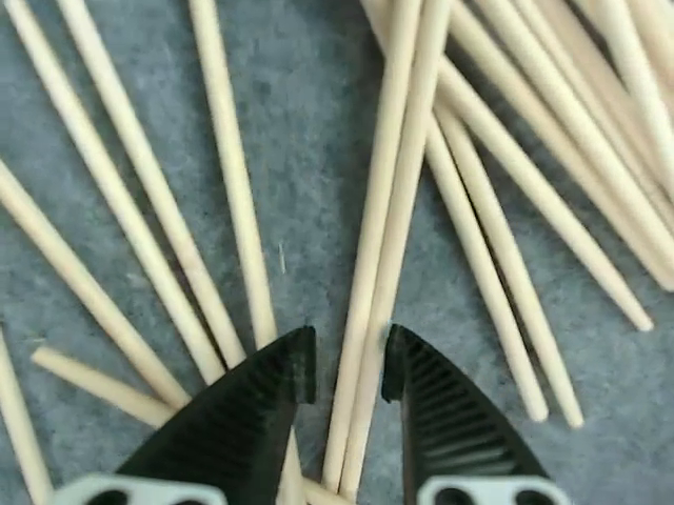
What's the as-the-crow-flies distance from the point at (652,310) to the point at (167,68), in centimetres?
15.4 cm
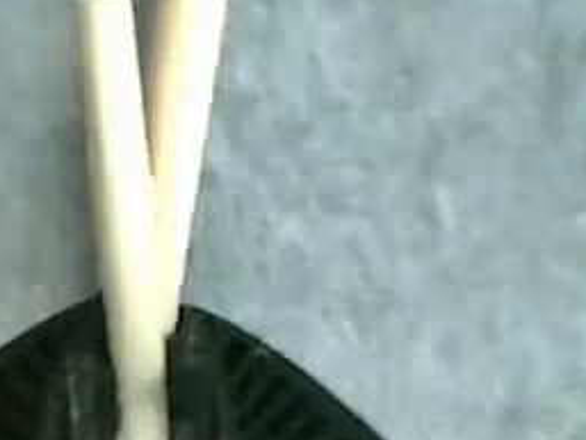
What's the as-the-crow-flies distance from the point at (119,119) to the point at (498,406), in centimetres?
6.8 cm
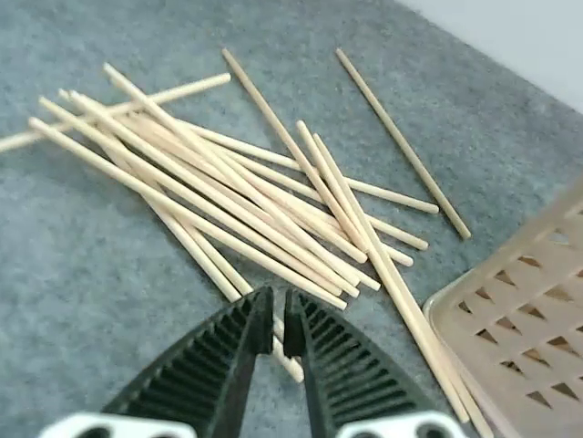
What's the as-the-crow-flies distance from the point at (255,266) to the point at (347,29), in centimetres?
27.8 cm
